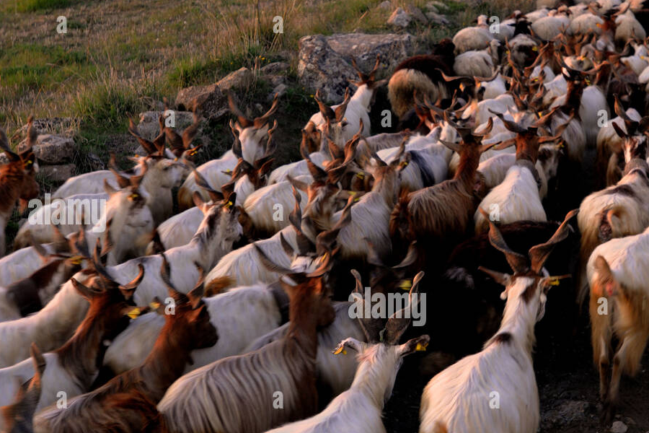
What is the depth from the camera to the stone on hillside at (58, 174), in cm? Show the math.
Edge pixels: (37, 175), (75, 172)
True size parallel to the image plane ≈ 33.8 cm
Size in pixels = √((75 − 37)² + (175 − 172)²) = 38 px
Focal length ≈ 900 px
Depth = focal length × true size ÷ size in pixels = 900 × 33.8 ÷ 38 = 800.5 cm
